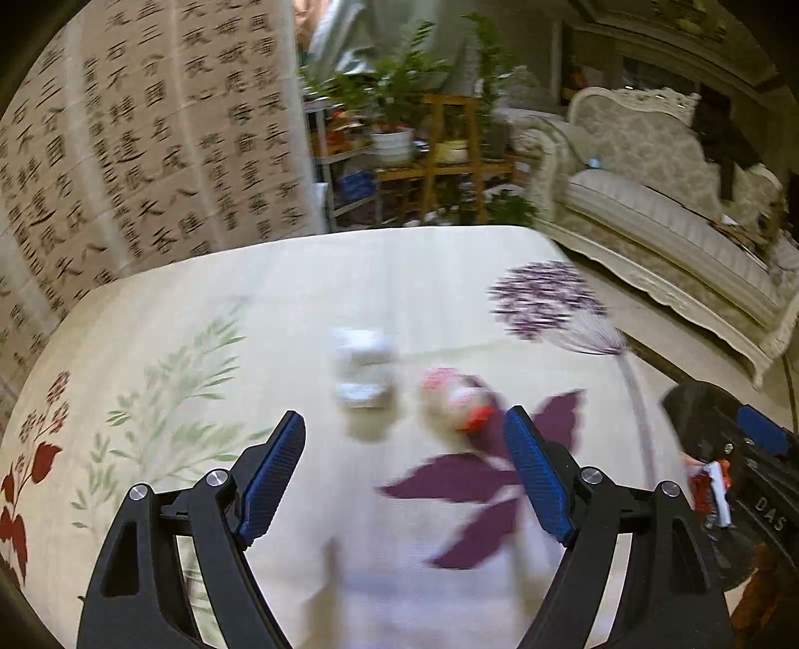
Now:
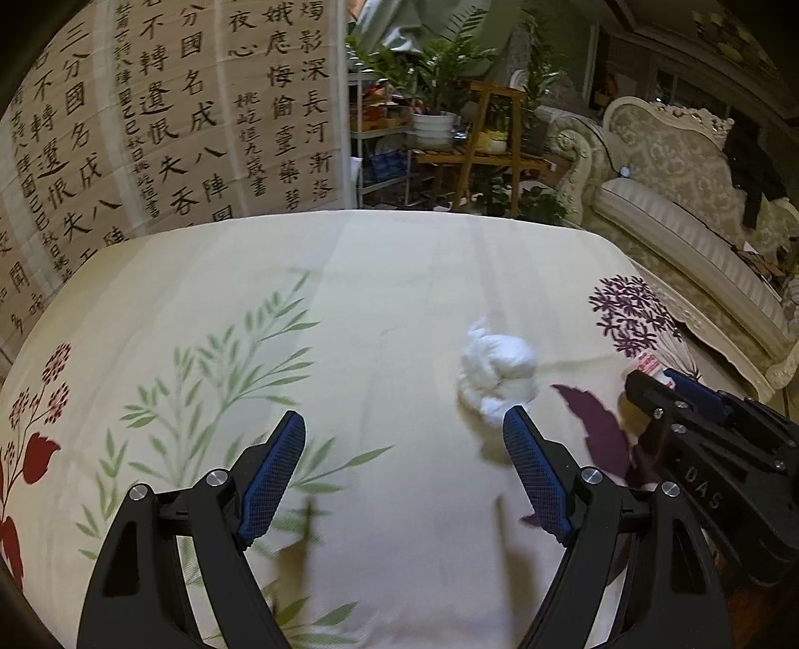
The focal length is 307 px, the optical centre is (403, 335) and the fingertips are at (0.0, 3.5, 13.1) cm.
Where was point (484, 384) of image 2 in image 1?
[340, 371]
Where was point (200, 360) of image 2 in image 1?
[162, 373]
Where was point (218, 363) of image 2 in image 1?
[175, 373]
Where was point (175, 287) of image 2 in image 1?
[146, 320]
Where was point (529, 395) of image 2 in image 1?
[385, 379]
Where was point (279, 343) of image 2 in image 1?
[216, 355]
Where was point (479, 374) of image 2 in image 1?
[339, 363]
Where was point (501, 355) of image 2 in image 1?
[351, 346]
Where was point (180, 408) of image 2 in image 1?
[146, 408]
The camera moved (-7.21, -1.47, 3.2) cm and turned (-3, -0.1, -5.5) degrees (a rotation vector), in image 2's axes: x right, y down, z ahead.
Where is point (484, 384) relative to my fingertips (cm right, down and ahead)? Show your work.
In image 1: (340, 371)
Lens distortion: small
Corrected for the turn = (340, 371) rotated by (3, 0.1, 5.5) degrees = (338, 349)
Parallax in x = 338 - 484 = -146 px
Pixels from centre = 338 - 403 = -65 px
Depth = (focal length * move right - pixels from centre * move ahead) / parallax = (307 * (-7.21) - (-65) * 3.2) / (-146) = (-2213.47 - (-208)) / (-146) = -2005.47 / (-146) = 13.7 cm
Right of the camera = (x - centre x) * depth / focal length = (484 - 403) * 13.7 / 307 = 3.6 cm
Down from the camera = (y - centre y) * depth / focal length = (384 - 335) * 13.7 / 307 = 2.2 cm
Offset = (right, down, depth) - fingertips = (3.6, 2.2, 13.7) - (0.0, 3.5, 13.1) = (3.6, -1.3, 0.6) cm
Between the fingers? maybe
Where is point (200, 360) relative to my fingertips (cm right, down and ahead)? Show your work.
In image 1: (162, 373)
Lens distortion: too large to triangulate
Estimated depth: about 16.8 cm
Right of the camera: about -13.2 cm
Down from the camera: about 1.6 cm
Offset = (right, down, depth) - fingertips = (-13.2, 1.6, 16.8) - (0.0, 3.5, 13.1) = (-13.2, -1.9, 3.7) cm
Between the fingers? no
